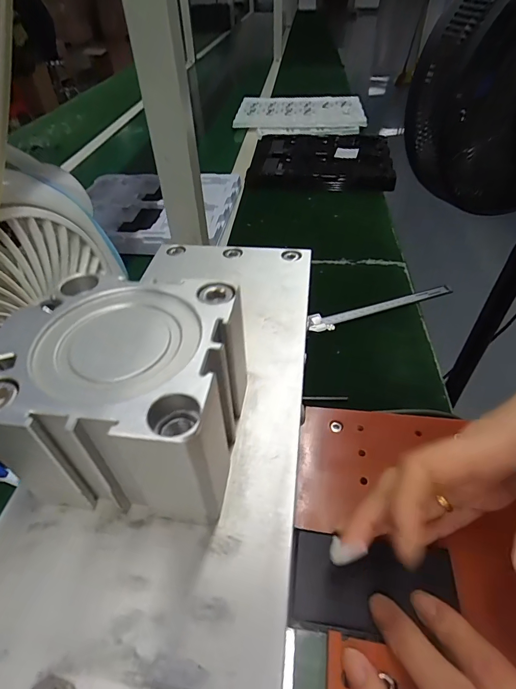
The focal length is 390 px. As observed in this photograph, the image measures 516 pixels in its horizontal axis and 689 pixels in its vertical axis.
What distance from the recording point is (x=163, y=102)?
0.391 m

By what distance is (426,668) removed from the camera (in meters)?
0.159

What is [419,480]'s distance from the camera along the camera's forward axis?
0.168 metres

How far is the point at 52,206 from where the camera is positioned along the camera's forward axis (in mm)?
324

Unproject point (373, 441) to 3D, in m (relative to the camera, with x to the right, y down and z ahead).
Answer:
(0.081, 0.067, 0.269)

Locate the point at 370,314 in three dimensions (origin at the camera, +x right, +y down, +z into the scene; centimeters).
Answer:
(15.4, -4.1, 53.1)

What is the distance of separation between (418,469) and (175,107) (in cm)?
40.4

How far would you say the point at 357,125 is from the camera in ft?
3.615

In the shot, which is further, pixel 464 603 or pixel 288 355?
pixel 464 603

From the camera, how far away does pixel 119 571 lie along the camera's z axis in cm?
9.4

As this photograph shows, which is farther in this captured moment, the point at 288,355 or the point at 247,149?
the point at 247,149

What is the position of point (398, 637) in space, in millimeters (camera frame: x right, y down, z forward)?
(63, 131, 173)

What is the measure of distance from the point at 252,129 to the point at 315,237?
0.571 metres

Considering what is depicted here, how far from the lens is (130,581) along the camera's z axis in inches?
3.64

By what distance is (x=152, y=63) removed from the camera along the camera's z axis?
1.218ft

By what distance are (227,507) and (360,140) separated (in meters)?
1.072

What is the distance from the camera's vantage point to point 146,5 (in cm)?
34.1

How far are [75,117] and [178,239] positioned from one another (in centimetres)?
111.1

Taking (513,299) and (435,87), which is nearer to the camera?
(435,87)

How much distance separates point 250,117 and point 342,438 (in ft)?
3.865

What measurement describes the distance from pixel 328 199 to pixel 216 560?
0.806m

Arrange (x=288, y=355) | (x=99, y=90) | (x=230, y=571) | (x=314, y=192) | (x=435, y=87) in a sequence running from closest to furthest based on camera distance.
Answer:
(x=230, y=571) < (x=288, y=355) < (x=435, y=87) < (x=314, y=192) < (x=99, y=90)

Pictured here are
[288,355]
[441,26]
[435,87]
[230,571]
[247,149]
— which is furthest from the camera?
[247,149]
